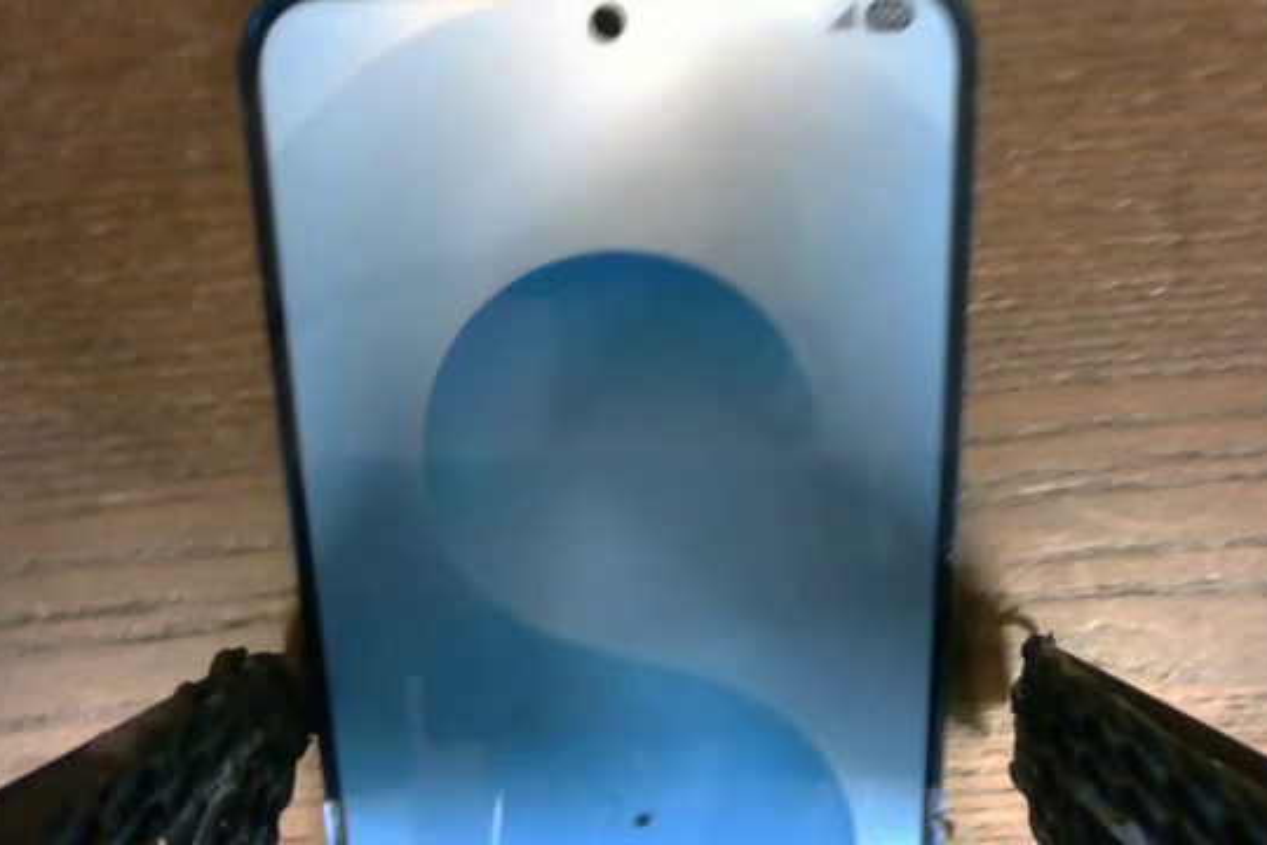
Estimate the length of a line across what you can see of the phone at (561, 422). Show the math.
Actual span ~ 8.3 cm
Opposite edges: (280, 422), (958, 422)
Span in the image = 958 - 280 = 678 px
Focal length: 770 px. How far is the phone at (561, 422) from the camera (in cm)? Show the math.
Distance = focal length * actual span / span in the image = 770 * 8.3 / 678 = 9.4 cm
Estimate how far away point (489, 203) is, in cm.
8.7
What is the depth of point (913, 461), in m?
0.095
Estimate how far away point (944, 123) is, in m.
0.087
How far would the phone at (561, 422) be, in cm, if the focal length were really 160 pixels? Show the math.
Distance = focal length * actual span / span in the image = 160 * 8.3 / 678 = 2.0 cm
